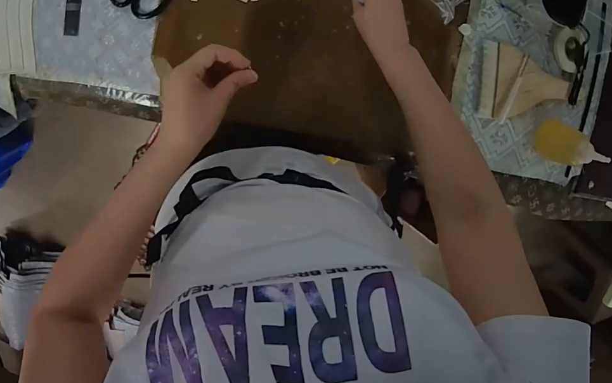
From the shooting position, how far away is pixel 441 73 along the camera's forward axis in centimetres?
55.3

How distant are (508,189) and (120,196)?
625mm

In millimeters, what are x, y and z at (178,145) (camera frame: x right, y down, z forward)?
(-122, -43, 361)

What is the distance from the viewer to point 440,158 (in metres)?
0.414

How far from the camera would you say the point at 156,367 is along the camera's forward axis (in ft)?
0.677

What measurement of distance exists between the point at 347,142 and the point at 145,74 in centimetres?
32.2

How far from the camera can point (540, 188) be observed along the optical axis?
0.656m

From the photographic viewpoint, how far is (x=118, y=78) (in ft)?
1.703

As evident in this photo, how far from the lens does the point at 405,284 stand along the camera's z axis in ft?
0.828

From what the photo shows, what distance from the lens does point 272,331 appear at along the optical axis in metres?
0.234

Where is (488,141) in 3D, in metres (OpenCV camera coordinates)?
(0.309, -0.071, 0.604)

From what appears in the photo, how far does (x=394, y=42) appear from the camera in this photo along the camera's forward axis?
0.449 metres

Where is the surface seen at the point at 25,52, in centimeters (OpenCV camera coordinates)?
(-45.2, -21.3, 48.3)

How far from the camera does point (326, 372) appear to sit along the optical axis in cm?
23.0

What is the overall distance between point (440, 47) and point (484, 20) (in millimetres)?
96
